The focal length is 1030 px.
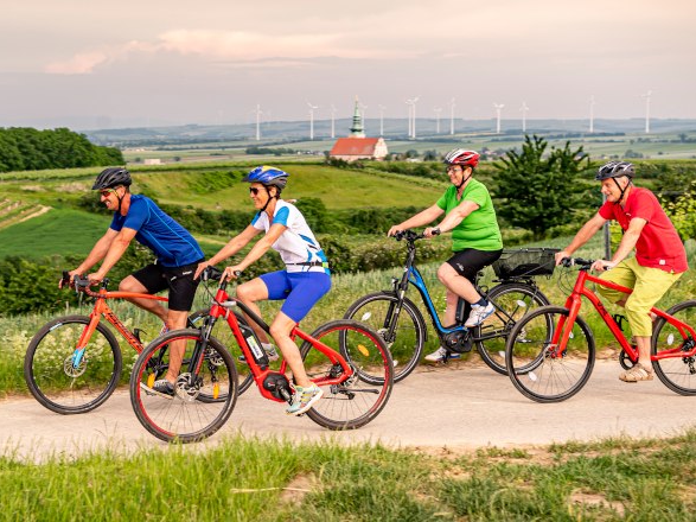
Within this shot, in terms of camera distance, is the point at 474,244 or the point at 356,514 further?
the point at 474,244

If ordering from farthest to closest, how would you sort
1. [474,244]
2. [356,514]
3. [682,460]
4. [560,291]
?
[560,291], [474,244], [682,460], [356,514]

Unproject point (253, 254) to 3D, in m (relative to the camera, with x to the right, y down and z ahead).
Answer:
(-0.64, -0.04, 6.93)

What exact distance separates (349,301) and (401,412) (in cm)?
443

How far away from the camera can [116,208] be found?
25.5 ft

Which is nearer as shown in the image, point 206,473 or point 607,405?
point 206,473

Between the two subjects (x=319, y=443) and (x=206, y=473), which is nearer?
(x=206, y=473)

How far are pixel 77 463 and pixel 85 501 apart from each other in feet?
2.52

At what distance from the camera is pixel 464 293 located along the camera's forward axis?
28.9ft

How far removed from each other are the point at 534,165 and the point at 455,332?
52259 millimetres

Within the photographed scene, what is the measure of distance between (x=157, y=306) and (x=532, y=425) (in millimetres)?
3041

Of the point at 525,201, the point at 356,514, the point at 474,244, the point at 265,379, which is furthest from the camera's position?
the point at 525,201

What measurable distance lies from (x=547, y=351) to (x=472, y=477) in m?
3.13

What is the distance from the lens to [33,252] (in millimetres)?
75792

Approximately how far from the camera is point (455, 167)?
877cm

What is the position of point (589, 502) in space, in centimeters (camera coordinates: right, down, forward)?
(124, 124, 530)

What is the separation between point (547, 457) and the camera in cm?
633

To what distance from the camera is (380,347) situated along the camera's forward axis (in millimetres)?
7487

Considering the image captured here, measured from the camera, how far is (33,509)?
499 centimetres

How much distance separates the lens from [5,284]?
40.3m

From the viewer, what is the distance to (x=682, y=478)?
569 centimetres

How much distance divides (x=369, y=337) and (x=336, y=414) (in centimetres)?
63

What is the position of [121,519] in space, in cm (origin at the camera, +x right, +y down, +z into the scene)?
(-110, 125, 494)
